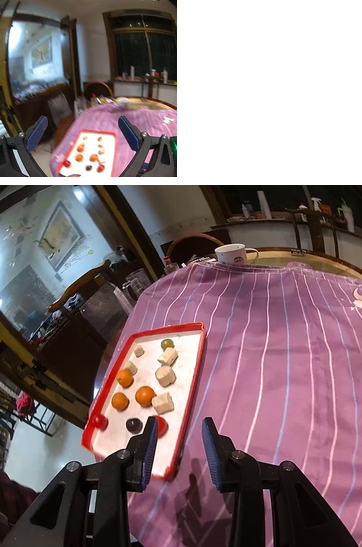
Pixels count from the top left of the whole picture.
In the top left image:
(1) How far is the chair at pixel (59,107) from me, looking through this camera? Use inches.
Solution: 31.0 inches
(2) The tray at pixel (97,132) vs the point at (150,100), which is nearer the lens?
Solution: the tray at pixel (97,132)
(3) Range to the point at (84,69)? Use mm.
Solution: 2090 millimetres
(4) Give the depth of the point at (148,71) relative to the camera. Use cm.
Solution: 143.2 centimetres
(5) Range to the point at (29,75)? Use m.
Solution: 1.255 metres
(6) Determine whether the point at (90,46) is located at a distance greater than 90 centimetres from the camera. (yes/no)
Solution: yes
